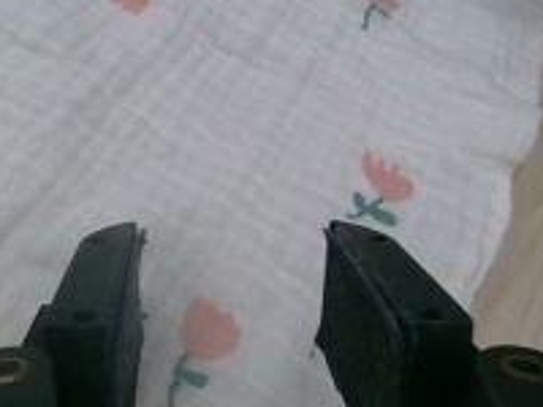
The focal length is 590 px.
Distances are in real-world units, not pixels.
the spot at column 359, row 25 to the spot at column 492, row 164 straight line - 66 millimeters.
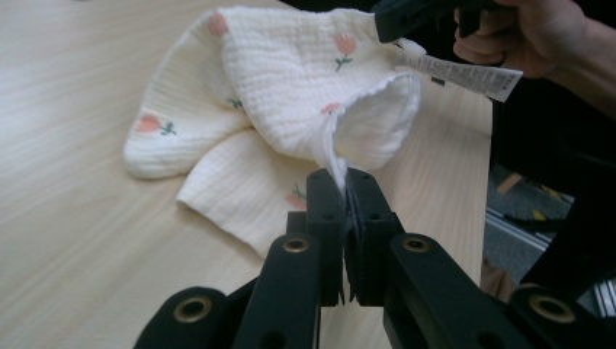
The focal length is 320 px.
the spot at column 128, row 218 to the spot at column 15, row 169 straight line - 80 millimeters.
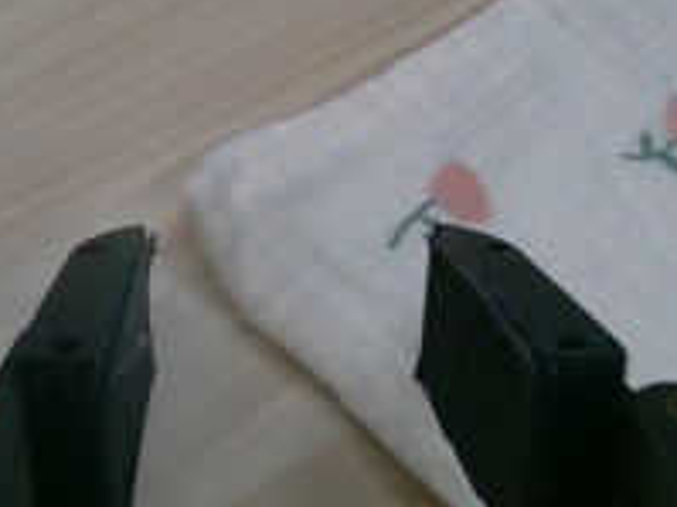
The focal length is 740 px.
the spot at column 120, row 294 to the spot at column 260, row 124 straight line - 79 millimeters.
